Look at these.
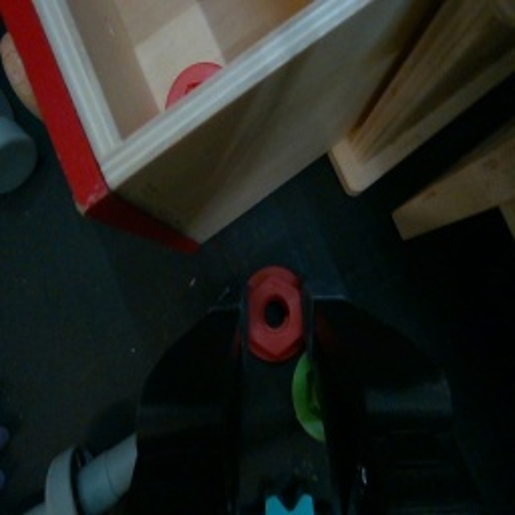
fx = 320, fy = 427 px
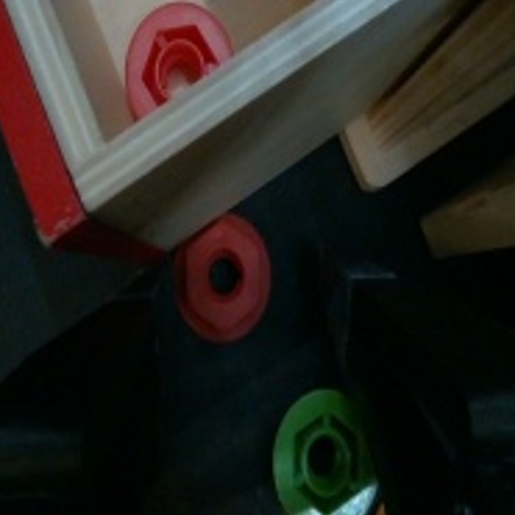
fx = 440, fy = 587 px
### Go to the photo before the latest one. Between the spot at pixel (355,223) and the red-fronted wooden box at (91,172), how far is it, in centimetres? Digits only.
12.9

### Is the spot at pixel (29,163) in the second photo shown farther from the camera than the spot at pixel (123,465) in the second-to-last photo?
No.

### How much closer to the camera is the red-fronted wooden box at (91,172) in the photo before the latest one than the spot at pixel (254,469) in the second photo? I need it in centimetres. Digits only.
9.5

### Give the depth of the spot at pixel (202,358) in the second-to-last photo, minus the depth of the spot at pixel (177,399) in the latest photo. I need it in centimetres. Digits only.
-7.0

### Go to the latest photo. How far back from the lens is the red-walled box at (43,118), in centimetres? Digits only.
5.8

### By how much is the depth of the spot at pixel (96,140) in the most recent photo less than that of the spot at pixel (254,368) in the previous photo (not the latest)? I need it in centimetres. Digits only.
9.5

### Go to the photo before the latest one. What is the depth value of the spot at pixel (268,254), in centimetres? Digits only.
15.8

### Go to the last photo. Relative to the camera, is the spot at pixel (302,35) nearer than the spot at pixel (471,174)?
Yes.

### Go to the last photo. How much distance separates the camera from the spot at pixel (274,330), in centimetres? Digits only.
15.9

